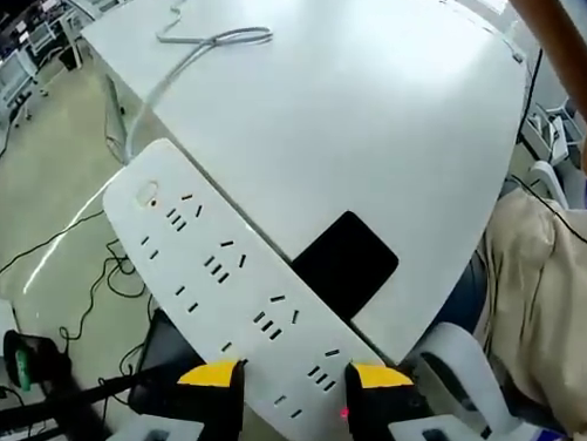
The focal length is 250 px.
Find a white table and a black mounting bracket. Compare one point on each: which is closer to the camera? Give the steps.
White table: at (391, 109), depth ≈ 19.3 cm
Black mounting bracket: at (345, 262), depth ≈ 15.0 cm
Comparison: 15.0 < 19.3
Closer to the camera: black mounting bracket
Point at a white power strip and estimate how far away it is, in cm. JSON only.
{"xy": [227, 285], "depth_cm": 13.1}
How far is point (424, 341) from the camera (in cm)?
26.1
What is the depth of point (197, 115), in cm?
17.7
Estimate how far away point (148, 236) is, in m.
0.14
